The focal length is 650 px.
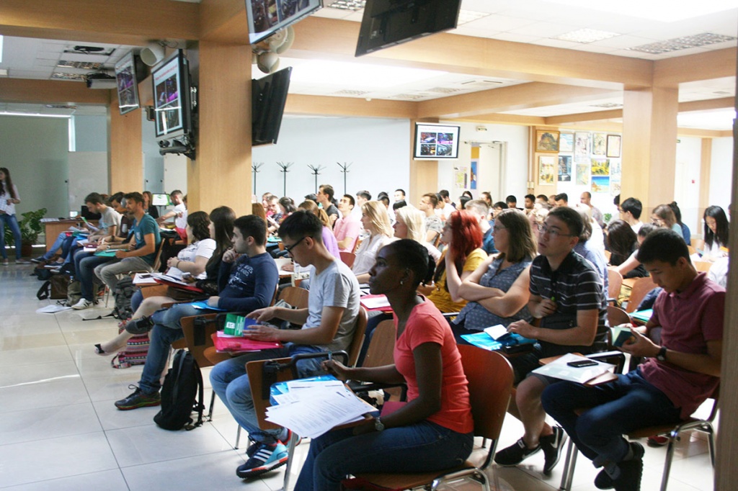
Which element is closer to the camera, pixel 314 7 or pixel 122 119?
pixel 314 7

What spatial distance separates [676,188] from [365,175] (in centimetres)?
1113

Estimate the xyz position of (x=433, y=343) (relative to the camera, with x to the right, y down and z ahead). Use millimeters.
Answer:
(212, 321, 2135)

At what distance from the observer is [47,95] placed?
37.3ft

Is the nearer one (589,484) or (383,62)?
(589,484)

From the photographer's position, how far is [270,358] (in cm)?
324

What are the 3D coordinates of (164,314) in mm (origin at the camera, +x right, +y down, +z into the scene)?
(-1286, 438, 4082)

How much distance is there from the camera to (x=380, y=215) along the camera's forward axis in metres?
5.50

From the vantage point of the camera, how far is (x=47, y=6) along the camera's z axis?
5910mm

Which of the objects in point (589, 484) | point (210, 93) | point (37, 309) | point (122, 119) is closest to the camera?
point (589, 484)

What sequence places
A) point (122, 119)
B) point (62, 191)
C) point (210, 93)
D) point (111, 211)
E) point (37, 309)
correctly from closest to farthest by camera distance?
point (210, 93)
point (37, 309)
point (111, 211)
point (122, 119)
point (62, 191)

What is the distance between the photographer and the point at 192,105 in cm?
630

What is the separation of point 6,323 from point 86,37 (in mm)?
3034

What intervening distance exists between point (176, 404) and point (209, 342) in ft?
1.31

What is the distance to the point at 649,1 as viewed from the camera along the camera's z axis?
261 inches

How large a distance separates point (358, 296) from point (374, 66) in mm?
7311

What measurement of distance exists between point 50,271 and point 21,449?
5.43m

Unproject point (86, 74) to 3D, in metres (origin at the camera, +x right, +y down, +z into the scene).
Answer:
(-4.61, -2.79, 10.59)

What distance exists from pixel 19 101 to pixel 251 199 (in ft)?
24.3

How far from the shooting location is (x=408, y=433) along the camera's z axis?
212 cm

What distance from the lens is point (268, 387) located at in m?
2.80

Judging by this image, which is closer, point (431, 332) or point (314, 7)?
point (431, 332)

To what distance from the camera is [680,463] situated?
3.27 m
